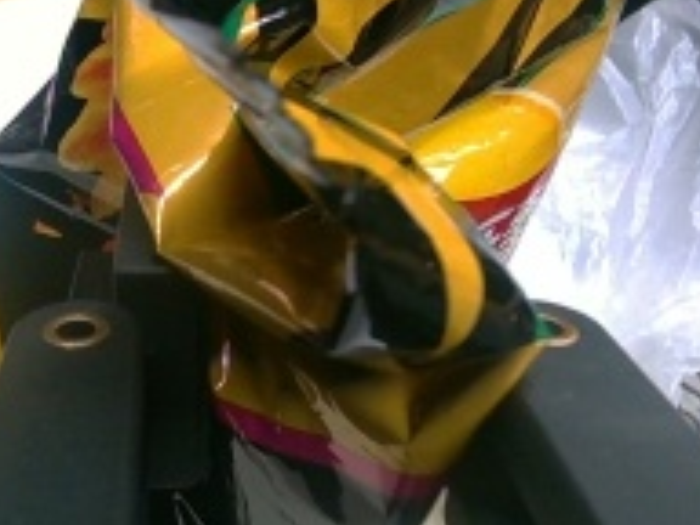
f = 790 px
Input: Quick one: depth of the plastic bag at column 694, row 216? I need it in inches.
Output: 11.9
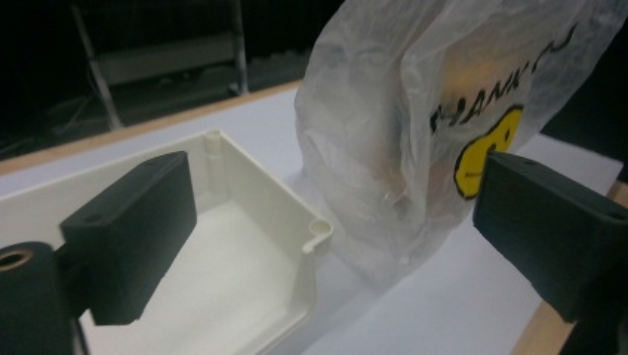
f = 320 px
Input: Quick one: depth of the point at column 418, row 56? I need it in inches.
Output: 7.2
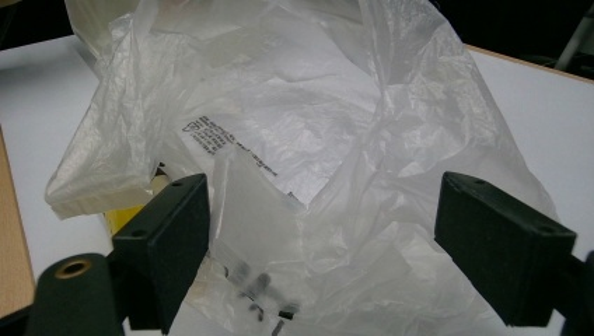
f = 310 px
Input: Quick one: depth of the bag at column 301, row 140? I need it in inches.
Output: 10.8
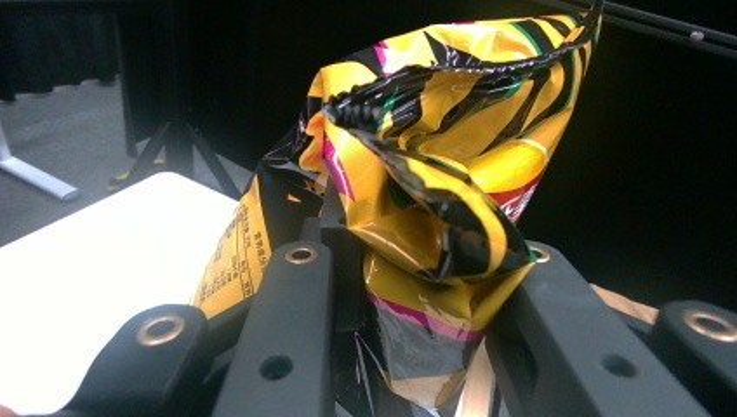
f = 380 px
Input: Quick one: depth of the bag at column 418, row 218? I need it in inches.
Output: 3.0
